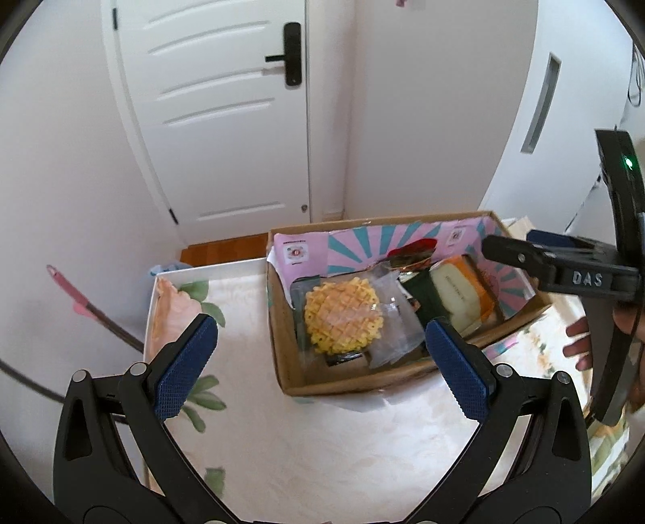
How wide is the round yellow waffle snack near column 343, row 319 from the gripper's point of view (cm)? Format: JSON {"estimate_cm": 8.1}
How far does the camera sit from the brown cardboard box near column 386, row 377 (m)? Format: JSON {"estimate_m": 0.167}
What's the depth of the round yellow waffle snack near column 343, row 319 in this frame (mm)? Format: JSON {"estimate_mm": 251}
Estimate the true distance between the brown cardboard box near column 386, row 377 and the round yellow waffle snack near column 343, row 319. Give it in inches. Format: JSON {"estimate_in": 3.6}
